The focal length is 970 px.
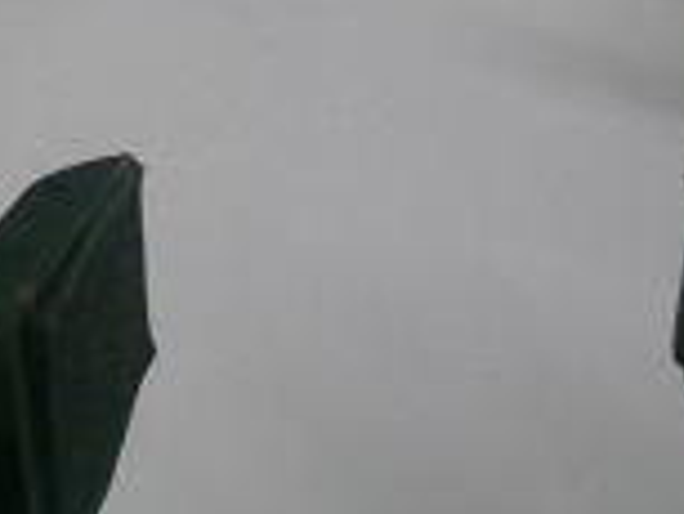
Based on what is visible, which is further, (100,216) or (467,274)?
(467,274)

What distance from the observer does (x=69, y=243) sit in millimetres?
84

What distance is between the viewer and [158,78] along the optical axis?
0.31m

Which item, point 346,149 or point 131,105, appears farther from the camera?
point 131,105

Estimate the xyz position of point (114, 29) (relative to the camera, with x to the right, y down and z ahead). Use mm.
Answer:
(-78, -78, 328)

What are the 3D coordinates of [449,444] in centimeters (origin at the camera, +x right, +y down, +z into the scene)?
(2.2, 3.9, 20.3)

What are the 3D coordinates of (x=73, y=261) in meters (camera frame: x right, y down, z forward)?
(-0.023, 0.000, 0.084)

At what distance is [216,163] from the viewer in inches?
10.78

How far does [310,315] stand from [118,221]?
0.464 ft

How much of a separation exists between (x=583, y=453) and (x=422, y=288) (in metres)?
0.06

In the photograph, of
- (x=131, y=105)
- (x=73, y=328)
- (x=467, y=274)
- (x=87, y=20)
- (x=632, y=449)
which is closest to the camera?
(x=73, y=328)

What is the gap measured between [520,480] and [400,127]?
0.359ft

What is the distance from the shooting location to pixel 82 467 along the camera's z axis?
0.08 metres

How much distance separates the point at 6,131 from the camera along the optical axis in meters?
0.30

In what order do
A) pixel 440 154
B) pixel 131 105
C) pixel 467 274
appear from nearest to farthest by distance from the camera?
pixel 467 274, pixel 440 154, pixel 131 105

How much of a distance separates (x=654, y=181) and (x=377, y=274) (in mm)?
71

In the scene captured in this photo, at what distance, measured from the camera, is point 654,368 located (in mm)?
204

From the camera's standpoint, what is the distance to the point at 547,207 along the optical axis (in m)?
0.24

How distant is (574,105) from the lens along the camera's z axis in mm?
259

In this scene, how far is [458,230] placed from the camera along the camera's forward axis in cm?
23.9

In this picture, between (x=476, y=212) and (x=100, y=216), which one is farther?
(x=476, y=212)

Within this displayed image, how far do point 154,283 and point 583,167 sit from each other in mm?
113

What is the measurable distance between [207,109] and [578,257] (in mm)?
124
